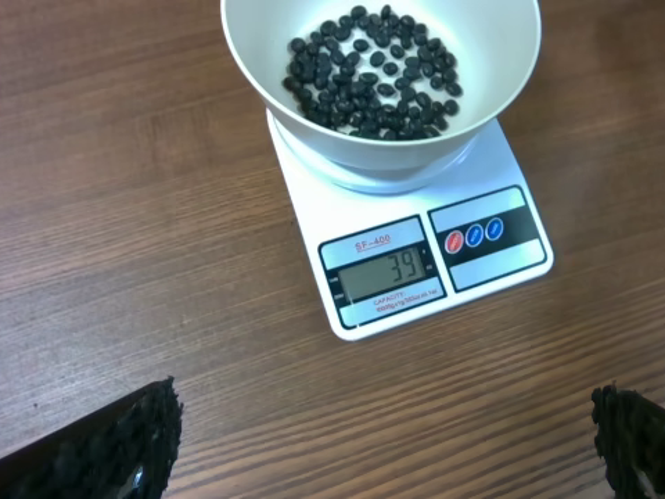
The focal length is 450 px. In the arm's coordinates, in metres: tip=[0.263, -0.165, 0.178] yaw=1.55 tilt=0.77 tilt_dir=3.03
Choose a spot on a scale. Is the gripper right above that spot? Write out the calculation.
Scale: at (427, 237)
Spot straight below the gripper: (369, 400)
Gap right in the picture ≈ 0.034 m
Gap up in the picture ≈ 0.099 m
Picture right, in the arm's axes = (cos(yaw), sin(yaw)) = (cos(1.55), sin(1.55)) = (0.021, 1.000)
Picture up, in the arm's axes = (-sin(yaw), cos(yaw)) = (-1.000, 0.021)
Move = gap right * picture right + gap up * picture up = 0.034 * (0.021, 1.000) + 0.099 * (-1.000, 0.021) = (-0.098, 0.036) m
Goal = tip + move = (0.263, -0.165) + (-0.098, 0.036) = (0.165, -0.129) m
Distance to move = sqrt((-0.098)^2 + 0.036^2) = 0.104 m
Lined up (within 0.02 m)? 0.104 >= 0.02, so no
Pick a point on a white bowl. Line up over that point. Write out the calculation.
White bowl: at (488, 29)
Spot straight below the gripper: (369, 400)
Gap right in the picture ≈ 0.067 m
Gap up in the picture ≈ 0.224 m
Picture right, in the arm's axes = (cos(yaw), sin(yaw)) = (cos(1.55), sin(1.55)) = (0.021, 1.000)
Picture up, in the arm's axes = (-sin(yaw), cos(yaw)) = (-1.000, 0.021)
Move = gap right * picture right + gap up * picture up = 0.067 * (0.021, 1.000) + 0.224 * (-1.000, 0.021) = (-0.223, 0.072) m
Goal = tip + move = (0.263, -0.165) + (-0.223, 0.072) = (0.040, -0.093) m
Distance to move = sqrt((-0.223)^2 + 0.072^2) = 0.234 m
Lined up before the move (within 0.02 m)? 0.234 >= 0.02, so no
